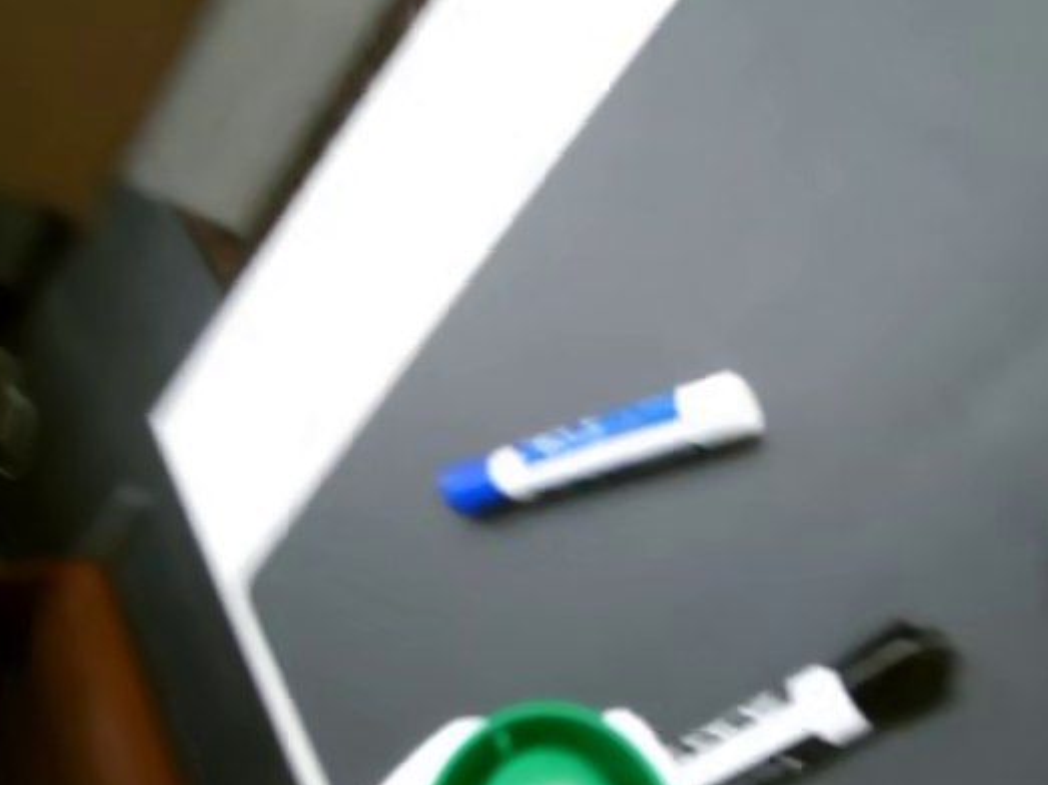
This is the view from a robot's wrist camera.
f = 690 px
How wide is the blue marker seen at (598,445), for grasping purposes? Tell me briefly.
The blue marker seen at (598,445): about 21 mm.
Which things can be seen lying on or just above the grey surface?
Two markers and a round green object
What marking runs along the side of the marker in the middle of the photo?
It has a blue label with pale, blurry lettering on its white body.
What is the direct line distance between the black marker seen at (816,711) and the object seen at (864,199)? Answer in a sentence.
I'd say 150 mm.
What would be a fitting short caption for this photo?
Markers on a grey surface
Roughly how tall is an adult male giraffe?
An adult male giraffe is roughly 5 to 5.5 metres tall.
